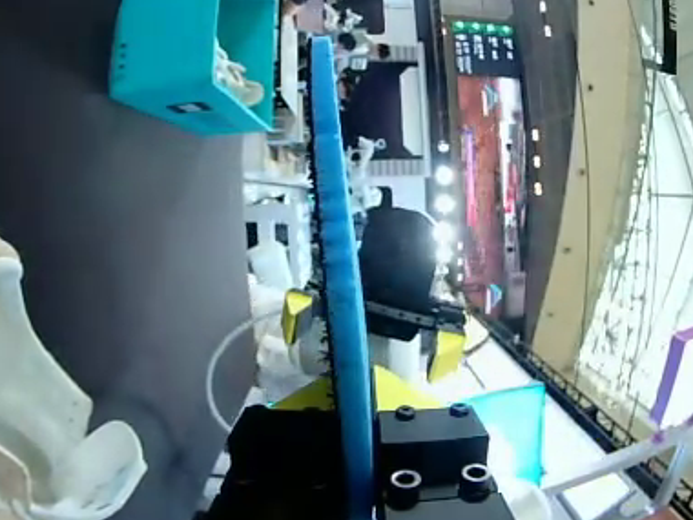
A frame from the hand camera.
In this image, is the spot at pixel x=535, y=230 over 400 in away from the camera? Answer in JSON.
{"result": false}
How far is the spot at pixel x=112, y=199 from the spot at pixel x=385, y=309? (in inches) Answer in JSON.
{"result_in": 13.4}
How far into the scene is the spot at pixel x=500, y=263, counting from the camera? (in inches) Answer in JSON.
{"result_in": 254.0}
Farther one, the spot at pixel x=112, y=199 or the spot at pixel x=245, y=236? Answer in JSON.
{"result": "spot at pixel x=245, y=236"}
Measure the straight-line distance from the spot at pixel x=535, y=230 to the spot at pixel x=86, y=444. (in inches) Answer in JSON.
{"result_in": 274.8}
